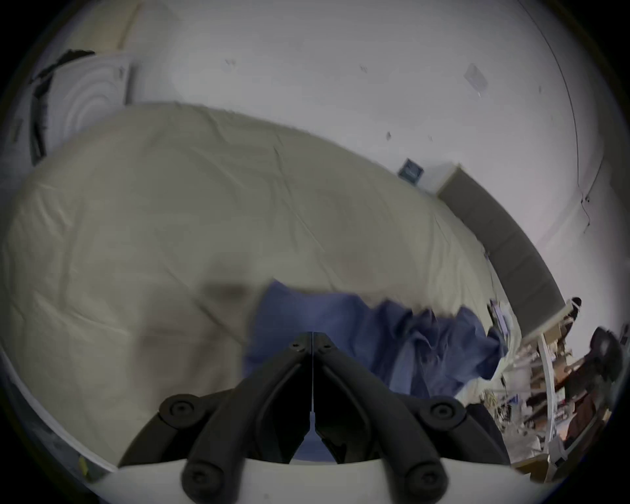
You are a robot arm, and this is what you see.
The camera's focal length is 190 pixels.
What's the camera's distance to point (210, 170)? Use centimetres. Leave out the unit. 27.3
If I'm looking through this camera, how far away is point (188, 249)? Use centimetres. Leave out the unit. 17.8
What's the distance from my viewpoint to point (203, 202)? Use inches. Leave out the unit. 8.9
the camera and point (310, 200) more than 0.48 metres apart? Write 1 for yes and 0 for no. 0
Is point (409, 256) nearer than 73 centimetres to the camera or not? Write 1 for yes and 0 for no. 1
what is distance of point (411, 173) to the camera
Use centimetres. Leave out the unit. 112.1
